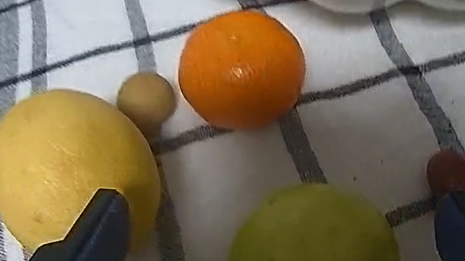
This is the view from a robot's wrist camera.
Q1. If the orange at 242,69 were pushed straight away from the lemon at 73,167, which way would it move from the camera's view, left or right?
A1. right

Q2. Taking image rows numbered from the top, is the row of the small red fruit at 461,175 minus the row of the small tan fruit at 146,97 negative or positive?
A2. positive

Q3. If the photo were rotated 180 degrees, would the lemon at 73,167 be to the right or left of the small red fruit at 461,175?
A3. right

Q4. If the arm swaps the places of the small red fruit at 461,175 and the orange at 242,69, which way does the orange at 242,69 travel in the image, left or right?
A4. right

